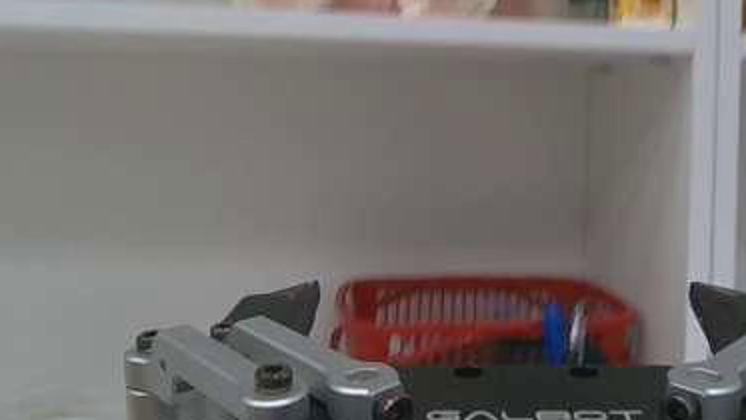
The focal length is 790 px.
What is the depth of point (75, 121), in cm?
72.0
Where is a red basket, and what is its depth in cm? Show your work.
Position in the image: (499, 327)
Edge pixels: (341, 322), (637, 322)
Span in pixels = 637 - 341 = 296 px
True span ≈ 23.8 cm
Depth = focal length × true span / span in pixels = 790 × 23.8 / 296 = 63.5 cm
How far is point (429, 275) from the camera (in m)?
0.778
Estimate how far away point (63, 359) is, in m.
0.718
